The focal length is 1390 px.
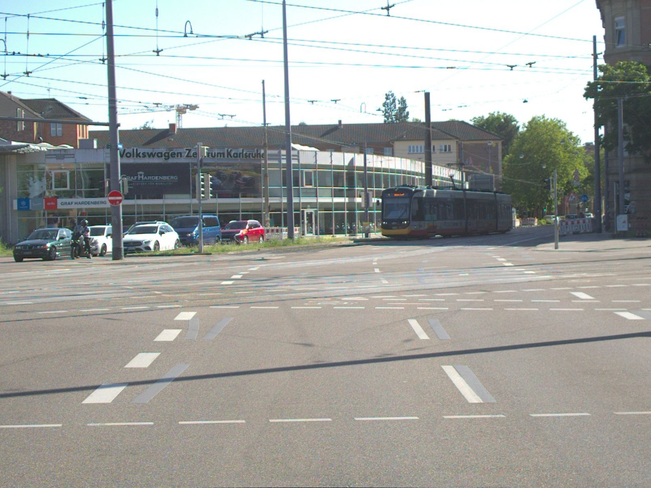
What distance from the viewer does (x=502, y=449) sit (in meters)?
9.65

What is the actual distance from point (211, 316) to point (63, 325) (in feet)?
8.07

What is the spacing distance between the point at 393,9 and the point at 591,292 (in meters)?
7.00

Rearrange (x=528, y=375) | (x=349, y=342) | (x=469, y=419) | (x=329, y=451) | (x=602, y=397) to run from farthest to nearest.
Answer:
1. (x=349, y=342)
2. (x=528, y=375)
3. (x=602, y=397)
4. (x=469, y=419)
5. (x=329, y=451)

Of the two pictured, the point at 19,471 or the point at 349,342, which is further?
the point at 349,342

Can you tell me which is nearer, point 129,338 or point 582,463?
point 582,463

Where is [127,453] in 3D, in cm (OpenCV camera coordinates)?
(-134, 141, 944)

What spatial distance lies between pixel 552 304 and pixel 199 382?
455 inches

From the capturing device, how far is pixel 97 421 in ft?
36.1

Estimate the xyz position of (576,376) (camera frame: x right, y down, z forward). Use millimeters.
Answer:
(2557, 1340, 14246)

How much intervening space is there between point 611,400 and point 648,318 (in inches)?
359

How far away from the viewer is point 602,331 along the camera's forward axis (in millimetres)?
19196

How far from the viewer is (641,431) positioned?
10.5 meters

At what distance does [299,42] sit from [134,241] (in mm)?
24847

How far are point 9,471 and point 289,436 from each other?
2.24 meters

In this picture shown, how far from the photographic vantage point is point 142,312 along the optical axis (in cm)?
2206

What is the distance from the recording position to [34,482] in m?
8.32

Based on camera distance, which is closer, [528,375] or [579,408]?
[579,408]

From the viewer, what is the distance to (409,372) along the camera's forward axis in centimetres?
1441

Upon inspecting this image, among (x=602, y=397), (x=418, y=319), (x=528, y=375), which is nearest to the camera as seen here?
(x=602, y=397)

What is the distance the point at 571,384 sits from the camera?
1353cm

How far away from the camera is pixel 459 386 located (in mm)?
13255

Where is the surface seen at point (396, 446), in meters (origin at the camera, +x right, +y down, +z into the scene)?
(0.49, 1.41, 9.79)
